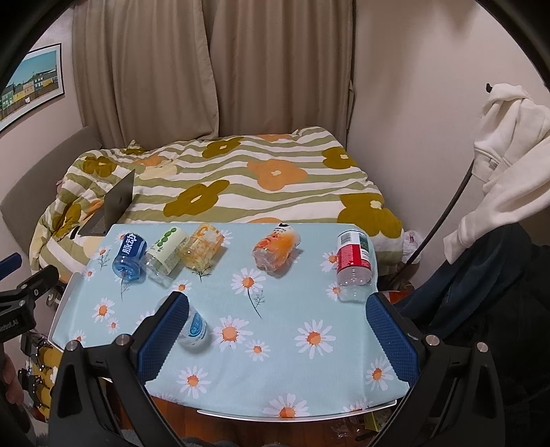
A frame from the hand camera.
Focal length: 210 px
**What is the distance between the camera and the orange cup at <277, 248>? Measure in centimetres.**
37.0 cm

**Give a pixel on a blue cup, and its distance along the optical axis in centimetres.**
<129, 255>, 34.9 cm

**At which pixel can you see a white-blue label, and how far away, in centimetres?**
<194, 328>, 26.6 cm

